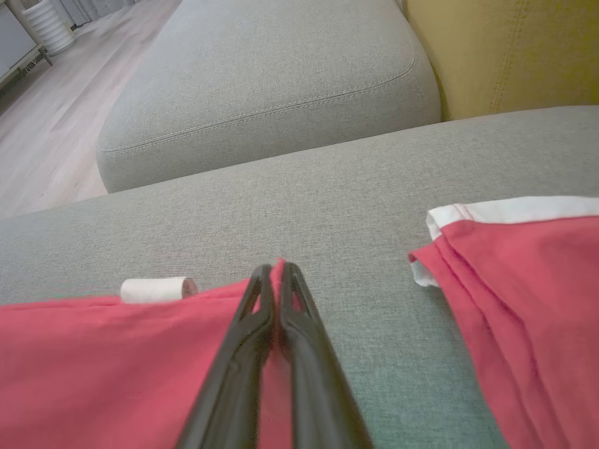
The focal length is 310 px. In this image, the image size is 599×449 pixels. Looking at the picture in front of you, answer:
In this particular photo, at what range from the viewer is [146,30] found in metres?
2.261

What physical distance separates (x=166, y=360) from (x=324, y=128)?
0.379 m

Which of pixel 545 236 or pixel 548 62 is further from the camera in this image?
pixel 548 62

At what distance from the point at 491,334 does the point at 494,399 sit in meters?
0.022

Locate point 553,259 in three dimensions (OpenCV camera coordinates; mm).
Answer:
(102, 14, 129)

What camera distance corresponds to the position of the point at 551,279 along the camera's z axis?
0.121m

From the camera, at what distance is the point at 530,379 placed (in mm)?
100

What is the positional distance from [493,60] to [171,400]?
43.1cm

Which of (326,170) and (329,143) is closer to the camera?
(326,170)

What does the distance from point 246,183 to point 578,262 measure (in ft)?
0.757

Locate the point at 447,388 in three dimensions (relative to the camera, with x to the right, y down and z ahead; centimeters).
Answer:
(6.9, 7.7, 14.3)

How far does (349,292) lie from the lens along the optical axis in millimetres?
182

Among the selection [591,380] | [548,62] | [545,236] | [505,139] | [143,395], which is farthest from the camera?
[548,62]

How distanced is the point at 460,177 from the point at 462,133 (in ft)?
0.229

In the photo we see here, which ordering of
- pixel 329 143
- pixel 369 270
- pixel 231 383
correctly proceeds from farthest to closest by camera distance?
pixel 329 143
pixel 369 270
pixel 231 383

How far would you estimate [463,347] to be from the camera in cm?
15.3

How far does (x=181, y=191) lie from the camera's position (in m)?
0.303

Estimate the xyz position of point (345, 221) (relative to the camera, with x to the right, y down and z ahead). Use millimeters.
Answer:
(32, -2, 222)

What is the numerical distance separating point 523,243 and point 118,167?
528 millimetres

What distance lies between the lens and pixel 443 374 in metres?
0.147

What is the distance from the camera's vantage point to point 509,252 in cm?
13.5

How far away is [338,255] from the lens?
0.202 m

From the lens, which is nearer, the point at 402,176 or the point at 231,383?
the point at 231,383
